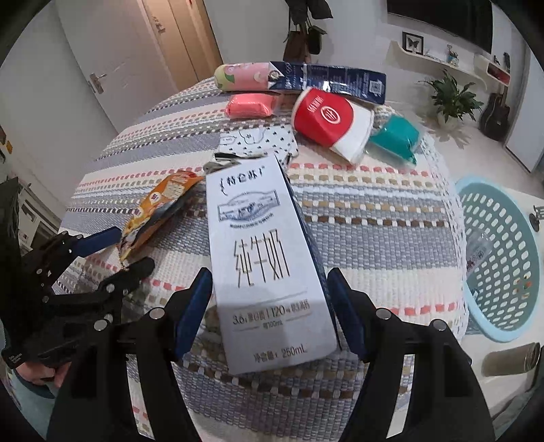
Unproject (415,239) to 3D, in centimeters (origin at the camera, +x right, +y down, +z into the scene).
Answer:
(11.0, 1.4, 13.2)

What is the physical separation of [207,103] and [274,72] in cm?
15.7

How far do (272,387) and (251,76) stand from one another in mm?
350

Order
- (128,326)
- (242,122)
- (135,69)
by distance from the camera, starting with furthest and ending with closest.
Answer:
(135,69)
(242,122)
(128,326)

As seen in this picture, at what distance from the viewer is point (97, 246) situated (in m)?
0.15

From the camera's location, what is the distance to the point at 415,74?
42.87 inches

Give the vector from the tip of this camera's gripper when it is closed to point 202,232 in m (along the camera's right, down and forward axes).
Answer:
(-0.059, -0.028, 0.040)

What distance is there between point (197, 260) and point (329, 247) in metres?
0.10

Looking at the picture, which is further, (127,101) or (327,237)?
(127,101)

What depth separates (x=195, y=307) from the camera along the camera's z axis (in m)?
0.08

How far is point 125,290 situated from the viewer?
121 mm

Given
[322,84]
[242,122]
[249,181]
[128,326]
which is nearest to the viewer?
[128,326]

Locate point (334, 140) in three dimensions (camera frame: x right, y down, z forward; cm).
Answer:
(5.5, -7.0, 16.6)

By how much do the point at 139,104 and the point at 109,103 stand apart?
37.7cm

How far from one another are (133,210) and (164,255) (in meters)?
0.08

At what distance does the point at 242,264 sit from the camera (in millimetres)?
107

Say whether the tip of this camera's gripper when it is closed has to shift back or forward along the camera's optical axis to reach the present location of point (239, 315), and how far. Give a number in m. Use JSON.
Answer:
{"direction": "back", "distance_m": 0.035}

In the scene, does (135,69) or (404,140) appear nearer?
(404,140)

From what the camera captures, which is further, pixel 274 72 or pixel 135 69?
pixel 135 69

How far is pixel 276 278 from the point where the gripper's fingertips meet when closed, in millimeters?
31

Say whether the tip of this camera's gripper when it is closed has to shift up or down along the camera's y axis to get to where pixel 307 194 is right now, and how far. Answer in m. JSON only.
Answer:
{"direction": "up", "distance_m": 0.059}

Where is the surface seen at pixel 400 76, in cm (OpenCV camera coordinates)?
(107.1, -119.8, 116.9)

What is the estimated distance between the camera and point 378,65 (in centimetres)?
115.6

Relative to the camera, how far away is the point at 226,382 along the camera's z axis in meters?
0.10

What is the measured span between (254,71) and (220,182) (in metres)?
0.22

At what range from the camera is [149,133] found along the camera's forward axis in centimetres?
29.0

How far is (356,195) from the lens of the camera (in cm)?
16.2
